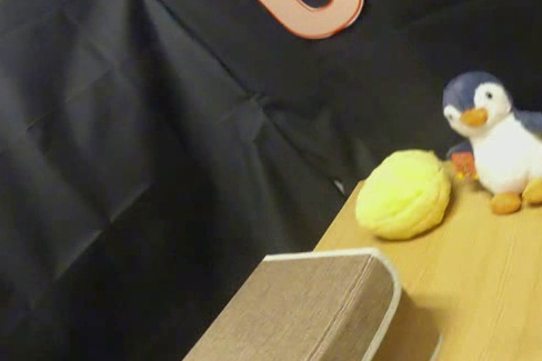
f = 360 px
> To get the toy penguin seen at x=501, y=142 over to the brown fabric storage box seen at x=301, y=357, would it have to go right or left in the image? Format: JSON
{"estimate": "left"}
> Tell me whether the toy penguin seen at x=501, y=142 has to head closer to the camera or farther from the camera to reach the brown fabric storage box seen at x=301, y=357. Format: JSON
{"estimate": "closer"}
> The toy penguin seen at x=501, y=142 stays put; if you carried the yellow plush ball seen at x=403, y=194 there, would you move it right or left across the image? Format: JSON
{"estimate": "right"}
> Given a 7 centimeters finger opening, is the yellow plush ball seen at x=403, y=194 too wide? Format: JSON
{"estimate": true}
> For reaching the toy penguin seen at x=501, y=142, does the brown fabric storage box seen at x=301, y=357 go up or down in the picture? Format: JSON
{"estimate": "up"}
